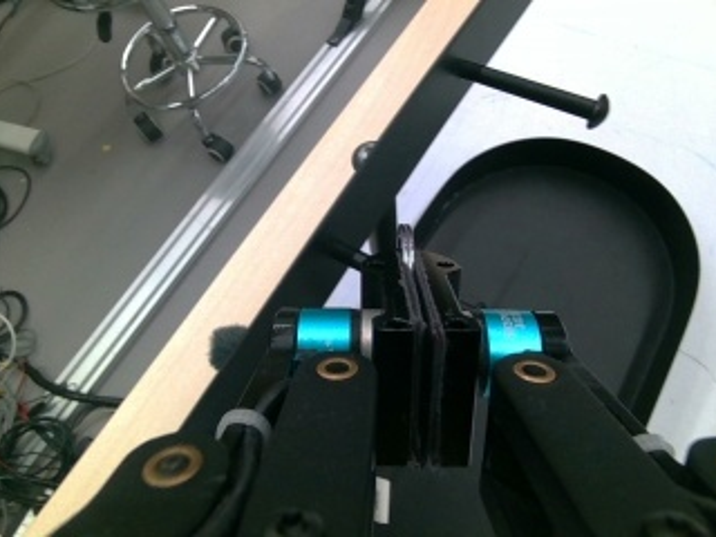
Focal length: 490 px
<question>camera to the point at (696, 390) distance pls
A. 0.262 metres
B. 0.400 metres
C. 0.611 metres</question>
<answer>A. 0.262 metres</answer>
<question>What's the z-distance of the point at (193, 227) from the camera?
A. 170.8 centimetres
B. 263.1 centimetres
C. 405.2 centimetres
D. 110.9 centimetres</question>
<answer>D. 110.9 centimetres</answer>
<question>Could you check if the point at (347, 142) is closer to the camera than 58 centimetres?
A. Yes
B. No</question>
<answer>A. Yes</answer>
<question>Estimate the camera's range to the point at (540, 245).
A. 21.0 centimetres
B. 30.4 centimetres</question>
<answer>B. 30.4 centimetres</answer>
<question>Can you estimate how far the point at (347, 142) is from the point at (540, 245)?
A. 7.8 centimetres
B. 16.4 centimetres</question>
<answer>B. 16.4 centimetres</answer>
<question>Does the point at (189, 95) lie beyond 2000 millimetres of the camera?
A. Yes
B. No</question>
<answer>B. No</answer>
